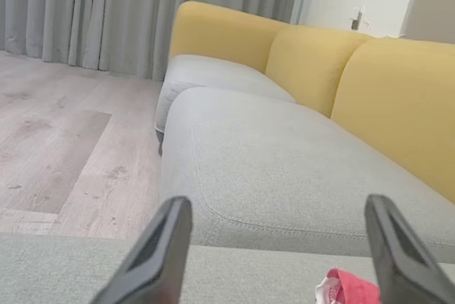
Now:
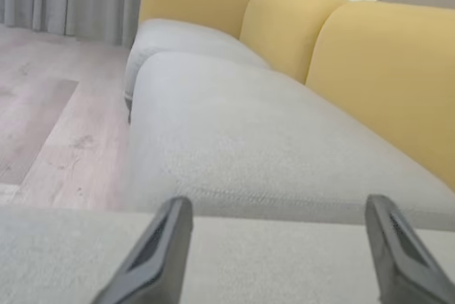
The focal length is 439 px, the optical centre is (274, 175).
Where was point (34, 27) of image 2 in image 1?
[70, 62]
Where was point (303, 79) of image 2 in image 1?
[329, 112]
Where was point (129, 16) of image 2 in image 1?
[160, 52]
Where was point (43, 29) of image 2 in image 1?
[78, 64]
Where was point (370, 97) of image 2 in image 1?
[395, 132]
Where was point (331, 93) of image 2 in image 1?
[356, 127]
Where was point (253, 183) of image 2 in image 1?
[285, 216]
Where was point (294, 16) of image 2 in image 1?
[320, 53]
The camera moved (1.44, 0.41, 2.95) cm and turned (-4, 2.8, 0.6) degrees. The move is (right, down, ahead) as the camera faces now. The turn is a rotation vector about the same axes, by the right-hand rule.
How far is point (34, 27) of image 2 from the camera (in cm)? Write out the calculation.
Match in image 1: (70, 62)
Lens distortion: small
With the camera's turn undone = (70, 62) rotated by (4, -2.8, -0.6) degrees = (37, 28)
Shift in x = 37 - 34 = 3 px, too small to triangulate
Depth ≈ 312.1 cm
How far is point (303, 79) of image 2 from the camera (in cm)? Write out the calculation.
Match in image 1: (329, 112)
Lens distortion: small
With the camera's turn undone = (329, 112) rotated by (4, -2.8, -0.6) degrees = (307, 80)
Shift in x = 307 - 303 = 4 px, too small to triangulate
Depth ≈ 173.2 cm
